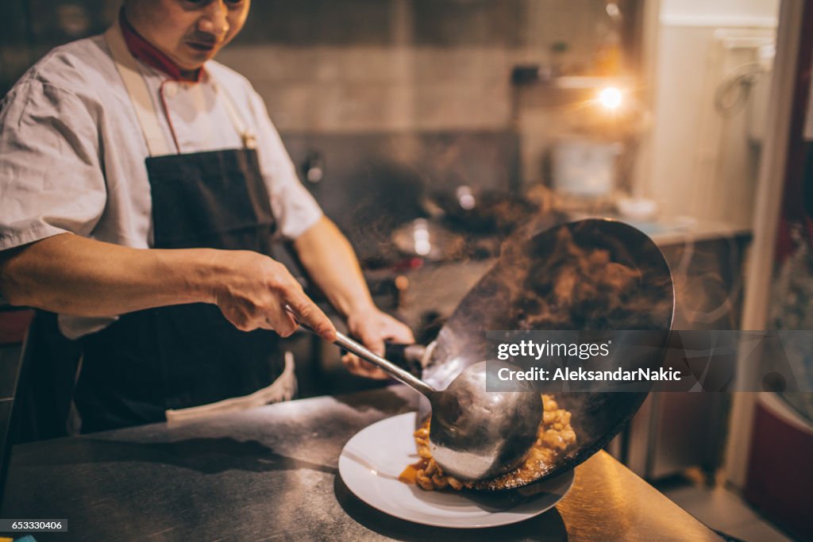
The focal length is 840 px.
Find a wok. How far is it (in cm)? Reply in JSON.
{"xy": [519, 313], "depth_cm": 114.9}
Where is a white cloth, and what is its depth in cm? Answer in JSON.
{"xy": [245, 401], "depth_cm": 131.8}
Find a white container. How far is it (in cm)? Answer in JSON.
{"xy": [584, 167], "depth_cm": 259.1}
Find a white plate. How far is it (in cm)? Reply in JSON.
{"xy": [430, 506], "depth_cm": 93.6}
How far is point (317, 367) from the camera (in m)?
1.904
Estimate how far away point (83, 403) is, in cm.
124.5
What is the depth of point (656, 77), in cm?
257.3
